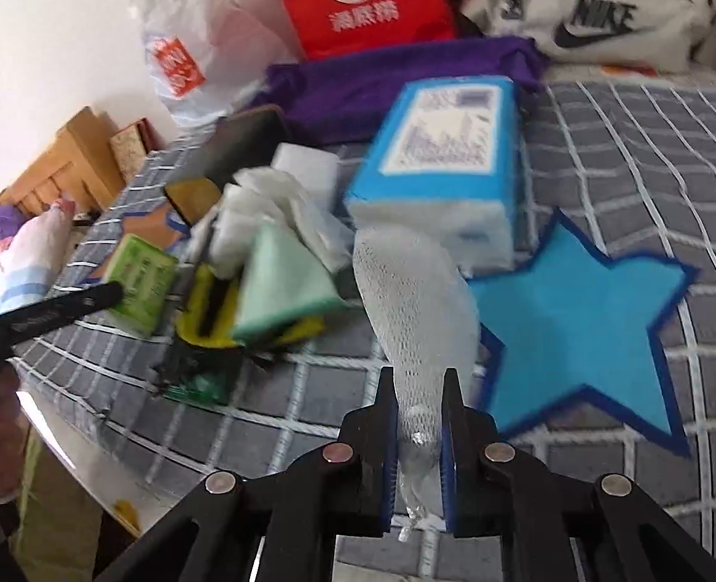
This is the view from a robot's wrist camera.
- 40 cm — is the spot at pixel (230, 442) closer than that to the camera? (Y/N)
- Y.
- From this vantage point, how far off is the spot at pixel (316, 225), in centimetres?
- The spot at pixel (316, 225) has a depth from the camera of 22.0 cm.
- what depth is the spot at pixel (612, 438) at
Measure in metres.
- The spot at pixel (612, 438) lies at roughly 0.130 m from the camera.
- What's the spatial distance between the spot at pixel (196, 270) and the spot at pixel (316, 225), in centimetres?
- Straight-line distance, the spot at pixel (196, 270) to the spot at pixel (316, 225): 8.4 cm.
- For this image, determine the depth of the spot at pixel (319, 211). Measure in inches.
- The range from the camera to the spot at pixel (319, 211) is 9.0 in.
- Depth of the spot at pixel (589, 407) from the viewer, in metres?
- The camera sees the spot at pixel (589, 407) at a depth of 0.140 m.
